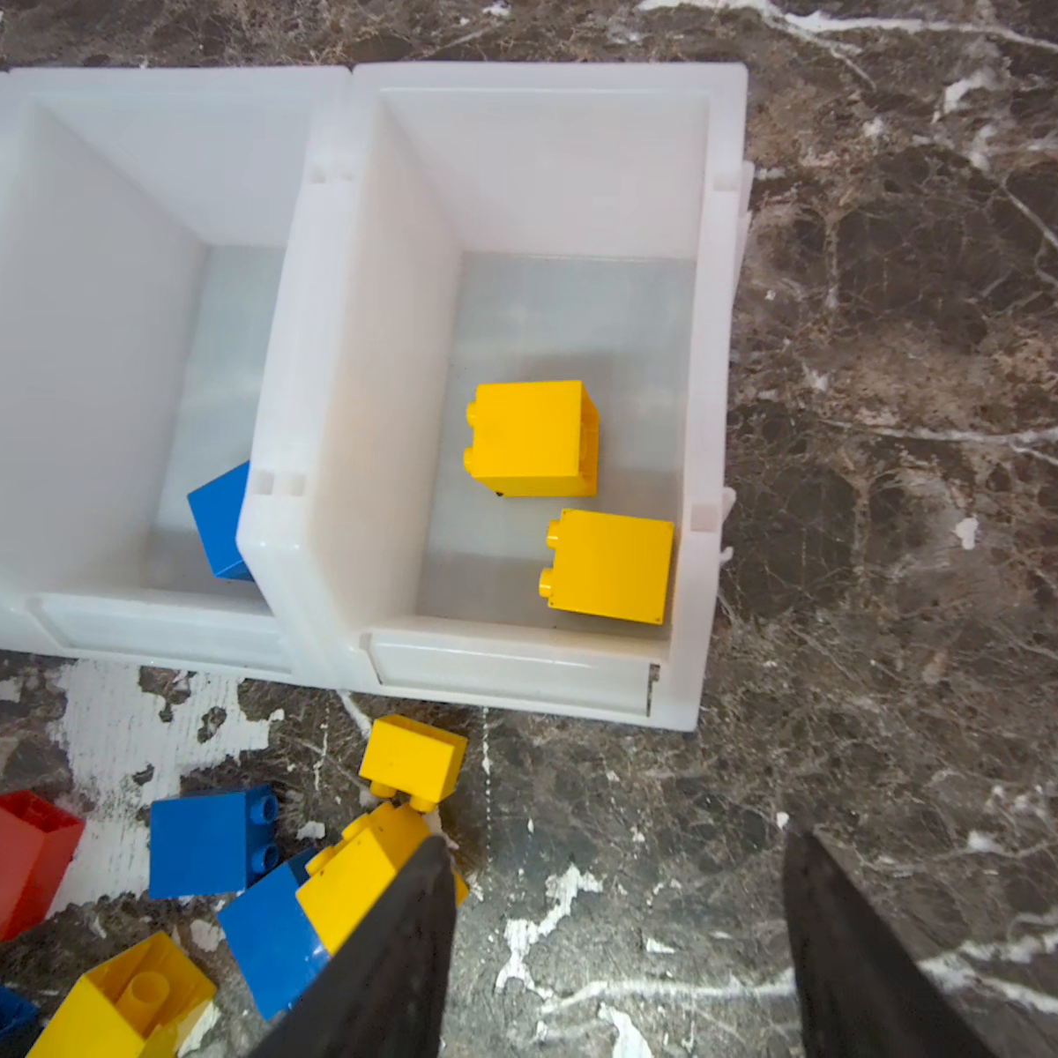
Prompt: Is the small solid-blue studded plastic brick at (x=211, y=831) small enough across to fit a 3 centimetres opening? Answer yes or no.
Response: no

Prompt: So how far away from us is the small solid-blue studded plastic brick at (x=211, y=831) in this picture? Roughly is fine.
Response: approximately 22 centimetres

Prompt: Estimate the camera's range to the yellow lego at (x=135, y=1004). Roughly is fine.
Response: approximately 20 centimetres

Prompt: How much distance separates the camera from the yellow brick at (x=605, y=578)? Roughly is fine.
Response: approximately 20 centimetres

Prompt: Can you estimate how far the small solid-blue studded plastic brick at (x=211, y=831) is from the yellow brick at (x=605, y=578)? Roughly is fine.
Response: approximately 17 centimetres

